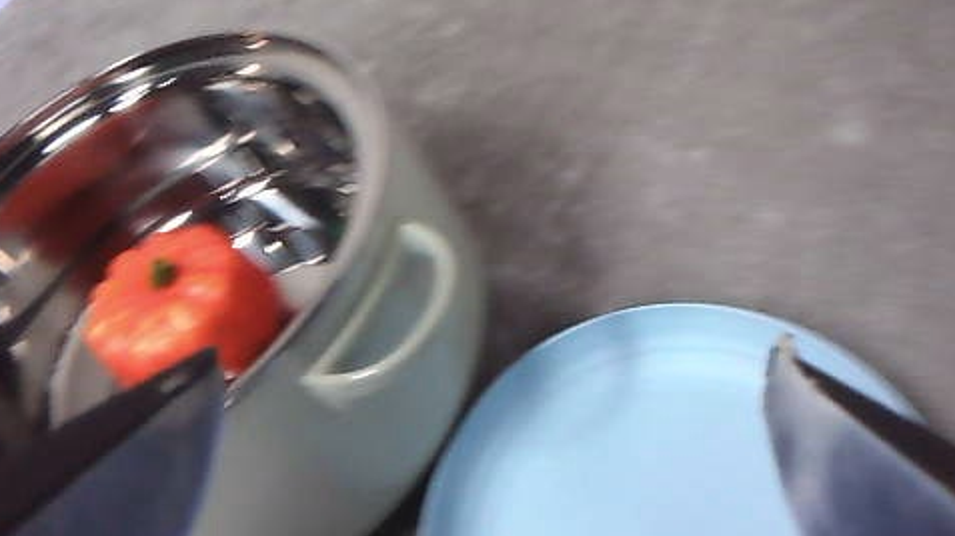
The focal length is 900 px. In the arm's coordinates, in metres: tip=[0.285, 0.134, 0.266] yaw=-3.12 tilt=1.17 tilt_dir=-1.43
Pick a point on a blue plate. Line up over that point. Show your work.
Blue plate: at (607, 495)
Going straight down, the gripper lands: below the image
Offset right in the image ≈ -0.016 m
Offset up in the image ≈ 0.100 m
Image right, in the arm's axes = (cos(yaw), sin(yaw)) = (cos(-3.12), sin(-3.12)) = (-1.000, -0.022)
Image up, in the arm's axes = (-sin(yaw), cos(yaw)) = (0.022, -1.000)
Move = offset right × image right + offset up × image up = -0.016 × (-1.000, -0.022) + 0.100 × (0.022, -1.000) = (0.018, -0.100) m
Goal = tip + move = (0.285, 0.134) + (0.018, -0.100) = (0.303, 0.034) m
Distance to move = √(0.018² + (-0.100)²) = 0.102 m
Lined up already (within 0.02 m)? 0.102 ≥ 0.02, so no
